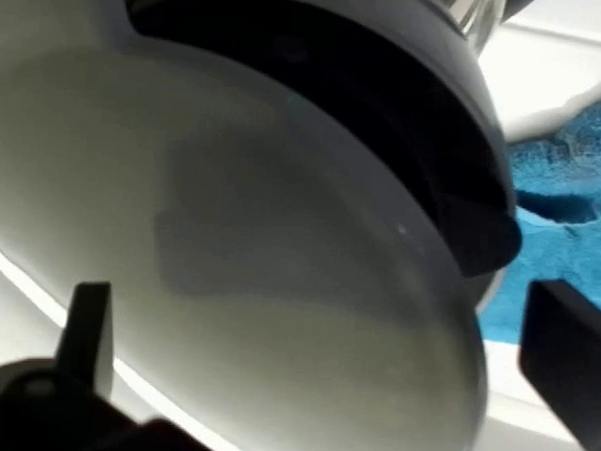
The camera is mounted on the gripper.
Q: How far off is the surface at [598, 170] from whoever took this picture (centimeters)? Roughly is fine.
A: 52 centimetres
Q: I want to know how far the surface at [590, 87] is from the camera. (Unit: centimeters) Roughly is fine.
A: 52 centimetres
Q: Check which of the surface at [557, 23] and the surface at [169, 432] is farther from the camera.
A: The surface at [557, 23]
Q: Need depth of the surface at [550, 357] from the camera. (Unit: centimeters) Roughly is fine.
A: 16 centimetres
